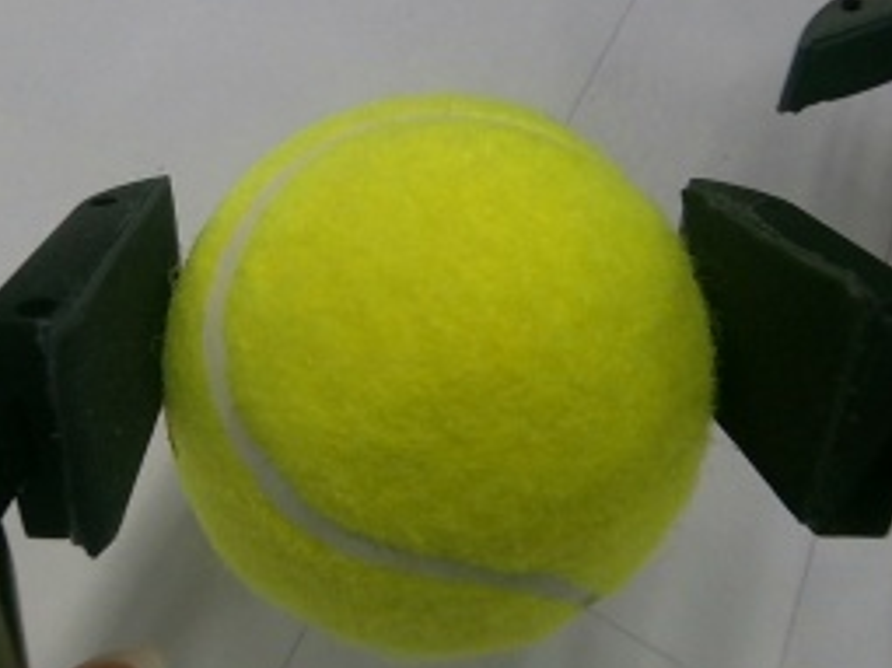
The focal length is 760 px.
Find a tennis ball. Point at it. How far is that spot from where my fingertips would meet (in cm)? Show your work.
Where the fingertips would meet: at (411, 264), depth ≈ 10.8 cm
Tennis ball: at (442, 351), depth ≈ 6.0 cm
Ahead = object depth − fingertip depth = 6.0 − 10.8 = -4.8 cm
Right of the fingertips ≈ 0.0 cm
Down from the fingertips ≈ 0.9 cm
Distance = √(ahead² + right² + down²) = √((-4.8)² + 0.0² + 0.9²) = 4.9 cm
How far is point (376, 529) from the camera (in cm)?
6.2
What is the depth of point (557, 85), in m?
0.199
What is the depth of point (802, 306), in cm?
8.3
